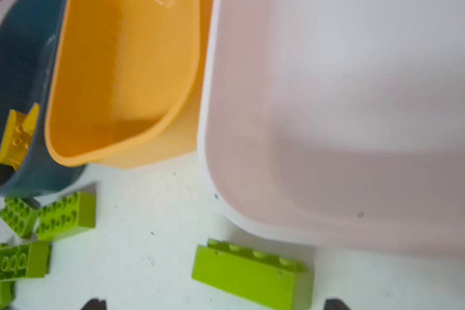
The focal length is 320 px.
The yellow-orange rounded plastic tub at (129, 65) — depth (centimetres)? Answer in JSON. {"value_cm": 34.5}
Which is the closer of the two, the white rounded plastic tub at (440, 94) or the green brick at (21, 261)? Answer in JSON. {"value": "white rounded plastic tub"}
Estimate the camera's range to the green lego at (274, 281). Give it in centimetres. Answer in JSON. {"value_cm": 16.8}
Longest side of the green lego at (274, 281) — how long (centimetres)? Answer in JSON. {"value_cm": 6.8}
